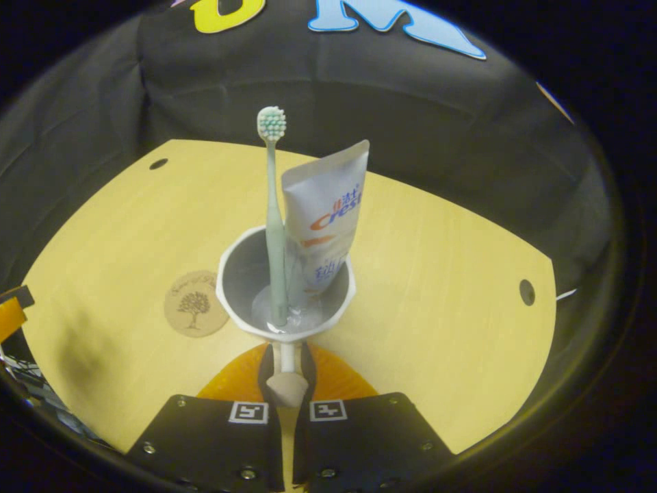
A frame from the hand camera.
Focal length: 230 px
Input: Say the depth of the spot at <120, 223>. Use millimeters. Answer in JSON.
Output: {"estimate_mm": 313}
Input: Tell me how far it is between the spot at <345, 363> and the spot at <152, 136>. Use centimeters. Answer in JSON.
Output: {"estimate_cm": 122.2}
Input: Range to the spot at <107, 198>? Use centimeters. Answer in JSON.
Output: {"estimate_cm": 39.1}
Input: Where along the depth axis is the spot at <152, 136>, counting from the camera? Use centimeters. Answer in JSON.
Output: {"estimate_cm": 70.7}
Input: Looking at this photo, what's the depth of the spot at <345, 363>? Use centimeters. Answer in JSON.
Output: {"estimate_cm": 11.0}
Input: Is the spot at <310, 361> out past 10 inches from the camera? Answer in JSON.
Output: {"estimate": false}
